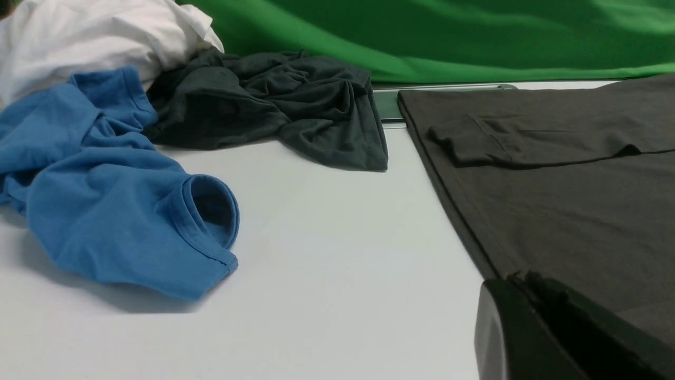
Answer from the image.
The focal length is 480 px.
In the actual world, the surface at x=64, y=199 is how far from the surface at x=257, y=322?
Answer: The surface at x=64, y=199 and the surface at x=257, y=322 are 17.1 centimeters apart.
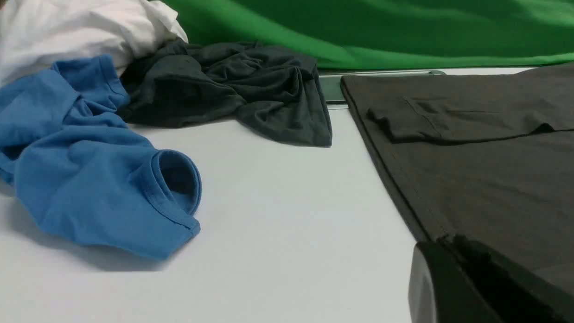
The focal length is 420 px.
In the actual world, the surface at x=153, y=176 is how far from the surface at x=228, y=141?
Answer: The surface at x=153, y=176 and the surface at x=228, y=141 are 13.5 centimeters apart.
